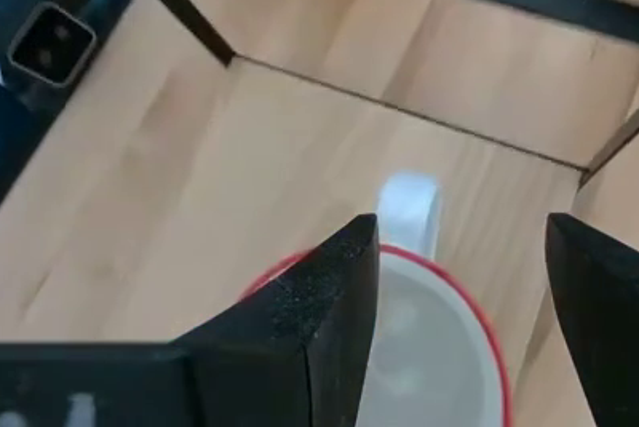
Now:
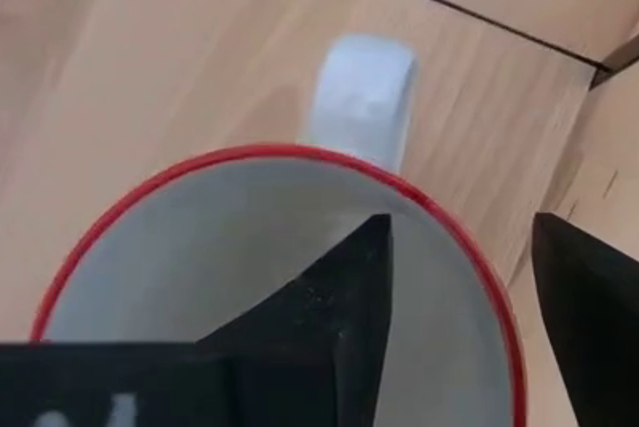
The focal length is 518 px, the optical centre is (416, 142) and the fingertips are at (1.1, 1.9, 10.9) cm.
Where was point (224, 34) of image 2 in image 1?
[298, 163]
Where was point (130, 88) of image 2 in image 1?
[231, 207]
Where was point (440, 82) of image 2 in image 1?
[462, 190]
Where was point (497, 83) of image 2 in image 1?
[506, 189]
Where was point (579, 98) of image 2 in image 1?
[570, 196]
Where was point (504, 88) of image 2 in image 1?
[511, 192]
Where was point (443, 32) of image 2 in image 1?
[462, 152]
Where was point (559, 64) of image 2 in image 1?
[554, 171]
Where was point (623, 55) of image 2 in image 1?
[599, 158]
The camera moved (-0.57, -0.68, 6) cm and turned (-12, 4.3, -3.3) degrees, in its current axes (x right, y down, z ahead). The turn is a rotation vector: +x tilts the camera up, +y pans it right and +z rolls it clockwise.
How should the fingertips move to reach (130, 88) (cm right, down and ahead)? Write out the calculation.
In image 1: (231, 207)
Lens distortion: small
Corrected for the turn = (231, 207) rotated by (12, -4.3, 3.3) degrees = (186, 86)
Shift in x = 186 − 130 = 56 px
Pixels from centre = 186 − 416 = -230 px
Depth = (focal length × move right − pixels from centre × move ahead) ÷ shift = (518 × (-0.57) − (-230) × 6) ÷ 56 = (-295.26 − (-1380)) ÷ 56 = 1084.74 ÷ 56 = 19.4 cm
Right of the camera = (x − centre x) × depth ÷ focal length = (130 − 416) × 19.4 ÷ 518 = -10.7 cm
Down from the camera = (y − centre y) × depth ÷ focal length = (88 − 142) × 19.4 ÷ 518 = -2.0 cm
From the fingertips = (right, down, depth) − fingertips = (-10.7, -2.0, 19.4) − (1.1, 1.9, 10.9) = (-11.8, -3.9, 8.5) cm
Is that point where the fingertips would close? no
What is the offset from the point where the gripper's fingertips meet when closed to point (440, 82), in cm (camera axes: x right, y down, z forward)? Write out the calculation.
In image 1: (462, 190)
Lens distortion: small
Corrected for the turn = (462, 190) rotated by (12, -4.3, 3.3) degrees = (423, 83)
Shift in x = 423 − 440 = -17 px
Pixels from centre = 423 − 416 = 7 px
Depth = (focal length × move right − pixels from centre × move ahead) ÷ shift = (518 × (-0.57) − 7 × 6) ÷ (-17) = (-295.26 − 42) ÷ (-17) = -337.26 ÷ (-17) = 19.8 cm
Right of the camera = (x − centre x) × depth ÷ focal length = (440 − 416) × 19.8 ÷ 518 = 0.9 cm
Down from the camera = (y − centre y) × depth ÷ focal length = (82 − 142) × 19.8 ÷ 518 = -2.3 cm
From the fingertips = (right, down, depth) − fingertips = (0.9, -2.3, 19.8) − (1.1, 1.9, 10.9) = (-0.2, -4.2, 8.9) cm
Is that point where the fingertips would close? no
